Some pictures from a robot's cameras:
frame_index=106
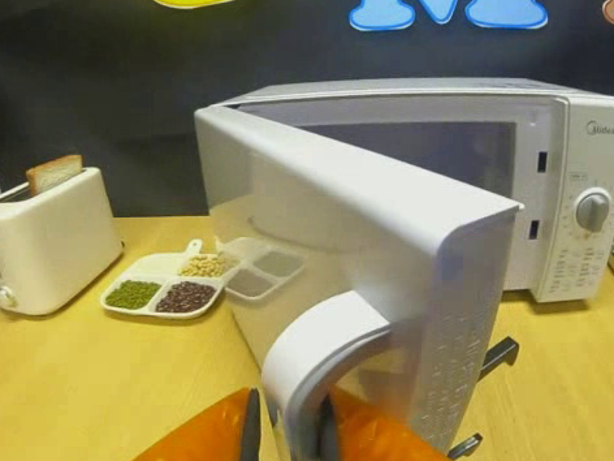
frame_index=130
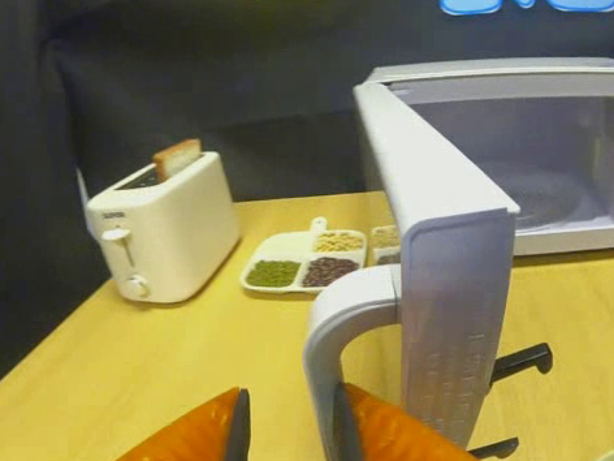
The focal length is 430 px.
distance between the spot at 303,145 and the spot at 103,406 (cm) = 63.2
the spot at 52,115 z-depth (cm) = 80.6
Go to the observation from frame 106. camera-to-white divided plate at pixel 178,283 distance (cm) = 54.8
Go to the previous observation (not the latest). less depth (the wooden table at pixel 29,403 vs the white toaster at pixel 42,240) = wooden table
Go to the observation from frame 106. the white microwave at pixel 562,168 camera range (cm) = 32.7
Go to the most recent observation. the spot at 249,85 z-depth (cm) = 77.6
